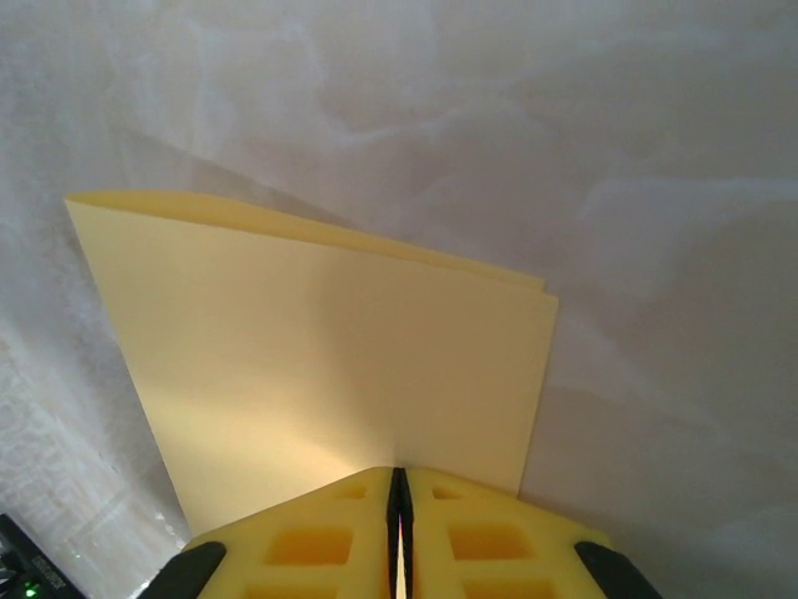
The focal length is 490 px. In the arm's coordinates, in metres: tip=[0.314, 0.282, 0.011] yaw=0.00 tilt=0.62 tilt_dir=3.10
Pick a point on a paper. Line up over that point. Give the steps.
Paper: pixel (337, 362)
Spot straight below the gripper: (405, 486)
Error right in the image ≈ -0.012 m
Error up in the image ≈ 0.026 m
Image right, in the arm's axes = (cos(yaw), sin(yaw)) = (cos(0.00), sin(0.00)) = (1.000, 0.000)
Image up, in the arm's axes = (-sin(yaw), cos(yaw)) = (0.000, 1.000)
Move = error right × image right + error up × image up = -0.012 × (1.000, 0.000) + 0.026 × (0.000, 1.000) = (-0.012, 0.026) m
New position = tip + move = (0.314, 0.282) + (-0.012, 0.026) = (0.302, 0.308) m
Distance to move = √((-0.012)² + 0.026²) = 0.029 m
Lined up before moving (within 0.02 m)? 0.029 ≥ 0.02, so no
